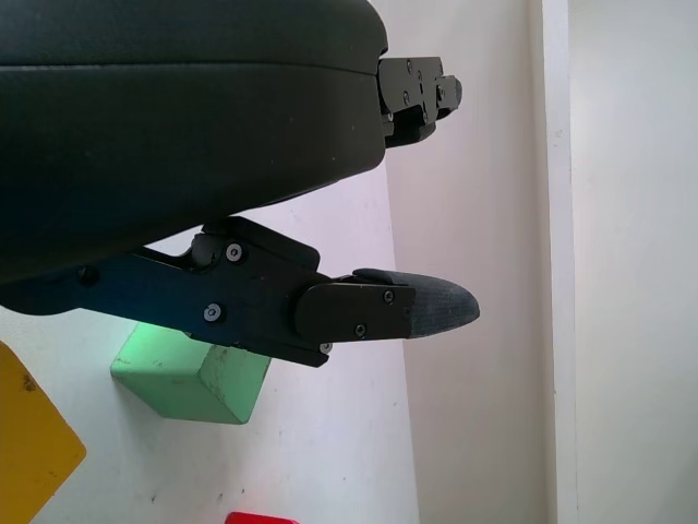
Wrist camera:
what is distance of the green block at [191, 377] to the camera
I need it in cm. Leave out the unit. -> 15.7
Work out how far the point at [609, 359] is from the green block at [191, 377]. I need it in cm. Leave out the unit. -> 62.8
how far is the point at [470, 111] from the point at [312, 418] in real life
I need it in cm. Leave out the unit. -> 40.5
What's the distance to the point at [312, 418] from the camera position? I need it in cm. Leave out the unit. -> 36.0
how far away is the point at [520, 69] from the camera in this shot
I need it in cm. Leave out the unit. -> 50.6
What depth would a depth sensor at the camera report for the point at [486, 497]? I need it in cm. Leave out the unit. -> 63.0
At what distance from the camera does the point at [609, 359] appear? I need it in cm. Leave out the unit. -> 60.4
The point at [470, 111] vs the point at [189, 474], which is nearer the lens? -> point at [189, 474]
